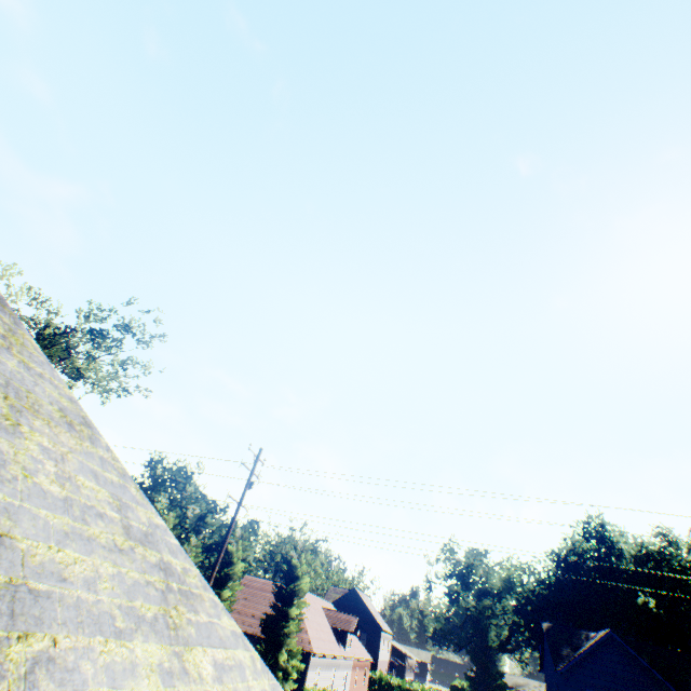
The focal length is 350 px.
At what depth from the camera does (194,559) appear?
3269cm

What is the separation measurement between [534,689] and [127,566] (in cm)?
9102

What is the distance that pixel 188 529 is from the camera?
124ft

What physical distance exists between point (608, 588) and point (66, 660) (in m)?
70.4

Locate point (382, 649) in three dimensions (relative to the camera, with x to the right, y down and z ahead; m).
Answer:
(5.69, 46.46, 52.81)

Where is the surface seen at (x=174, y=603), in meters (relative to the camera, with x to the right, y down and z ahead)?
(-1.85, 2.78, 3.73)

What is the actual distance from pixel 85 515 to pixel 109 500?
56 cm

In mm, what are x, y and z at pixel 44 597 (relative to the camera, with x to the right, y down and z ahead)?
(-2126, 1783, 2443)

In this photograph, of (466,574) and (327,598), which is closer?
(327,598)

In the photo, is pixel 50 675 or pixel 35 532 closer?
pixel 50 675

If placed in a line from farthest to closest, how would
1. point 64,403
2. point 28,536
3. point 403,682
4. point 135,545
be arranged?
point 403,682 > point 64,403 > point 135,545 > point 28,536

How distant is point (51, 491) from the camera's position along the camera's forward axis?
10.5 feet

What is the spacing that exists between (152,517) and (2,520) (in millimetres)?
2231

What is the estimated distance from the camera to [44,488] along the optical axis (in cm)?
317

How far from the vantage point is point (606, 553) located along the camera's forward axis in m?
53.2

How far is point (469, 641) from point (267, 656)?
71407mm

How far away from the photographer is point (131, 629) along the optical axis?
9.66 ft

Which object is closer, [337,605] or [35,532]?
[35,532]

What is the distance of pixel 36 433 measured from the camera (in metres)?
3.59

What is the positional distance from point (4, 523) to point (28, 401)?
1791mm

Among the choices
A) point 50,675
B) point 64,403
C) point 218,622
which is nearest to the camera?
point 50,675

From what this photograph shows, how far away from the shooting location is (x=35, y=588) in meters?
2.42

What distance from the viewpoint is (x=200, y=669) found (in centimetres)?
338
